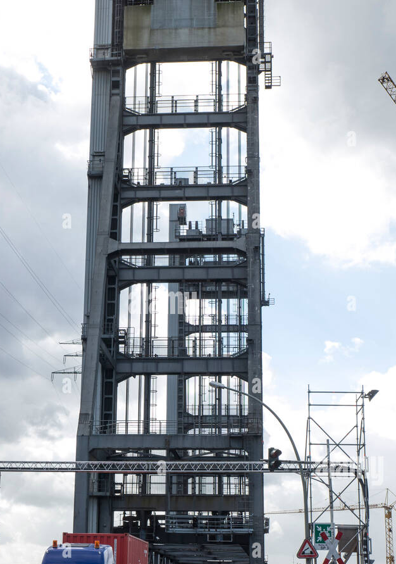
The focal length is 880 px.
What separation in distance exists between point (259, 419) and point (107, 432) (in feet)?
32.3

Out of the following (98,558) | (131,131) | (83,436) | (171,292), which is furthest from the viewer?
(171,292)

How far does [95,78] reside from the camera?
61.3 metres

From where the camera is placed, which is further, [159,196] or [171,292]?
[171,292]

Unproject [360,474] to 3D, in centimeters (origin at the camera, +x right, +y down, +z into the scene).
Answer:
(775, 915, 4188)

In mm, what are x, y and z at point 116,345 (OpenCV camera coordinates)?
(-5231, 4109, 56536)

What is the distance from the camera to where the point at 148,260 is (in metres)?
60.9

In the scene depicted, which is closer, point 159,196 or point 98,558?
point 98,558

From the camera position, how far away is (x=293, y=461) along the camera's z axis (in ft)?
152

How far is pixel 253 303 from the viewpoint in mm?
55010

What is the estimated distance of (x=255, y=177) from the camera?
58.0 meters

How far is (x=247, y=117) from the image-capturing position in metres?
60.3

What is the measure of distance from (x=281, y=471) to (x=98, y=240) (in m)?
19.4

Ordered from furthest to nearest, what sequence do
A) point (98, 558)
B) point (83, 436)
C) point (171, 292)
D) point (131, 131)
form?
1. point (171, 292)
2. point (131, 131)
3. point (83, 436)
4. point (98, 558)

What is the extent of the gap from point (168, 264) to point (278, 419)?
33964mm

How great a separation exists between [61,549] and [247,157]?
124ft

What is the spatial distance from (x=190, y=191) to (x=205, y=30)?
11.7 meters

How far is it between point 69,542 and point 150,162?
36.9 meters

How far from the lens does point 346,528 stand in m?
41.7

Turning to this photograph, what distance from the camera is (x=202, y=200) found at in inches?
2272

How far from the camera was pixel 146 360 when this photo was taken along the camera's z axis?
186ft

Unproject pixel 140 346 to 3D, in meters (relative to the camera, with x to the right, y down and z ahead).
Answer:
(-3.79, 4.27, 58.15)

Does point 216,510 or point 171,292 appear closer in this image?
point 216,510
